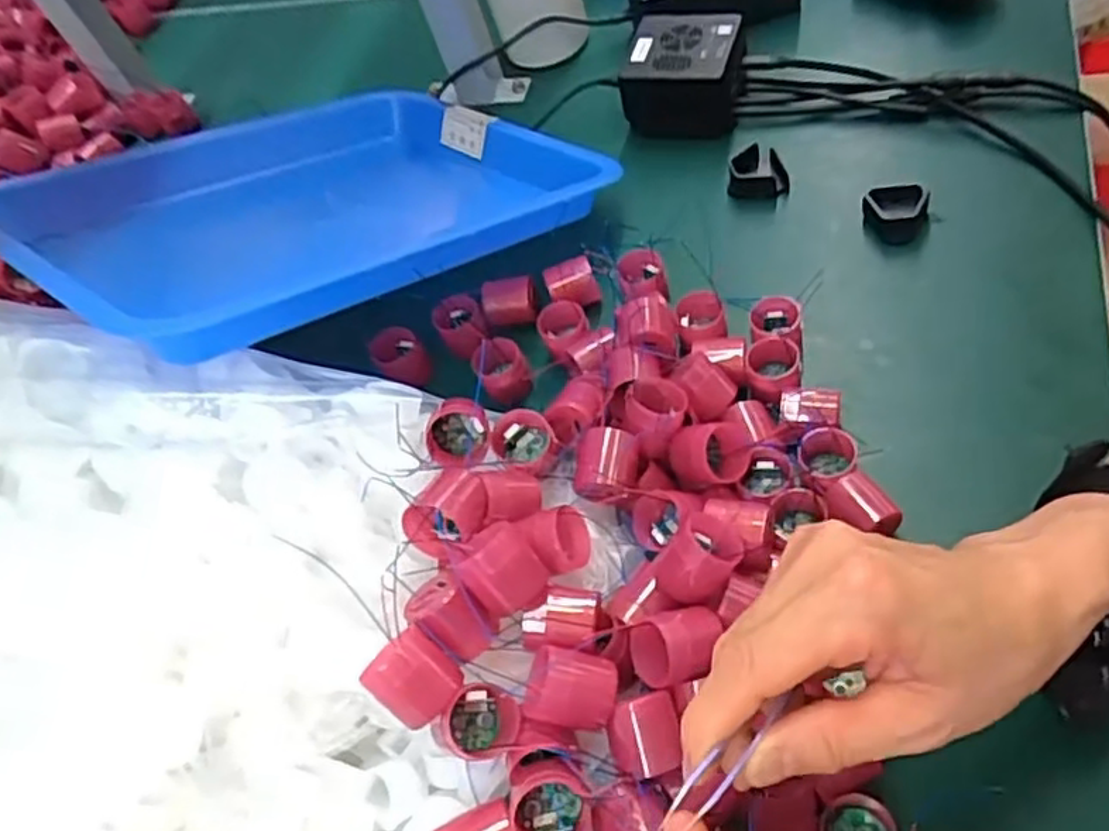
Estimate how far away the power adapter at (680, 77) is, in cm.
60.0
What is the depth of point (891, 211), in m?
0.510
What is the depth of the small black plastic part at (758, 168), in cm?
56.1
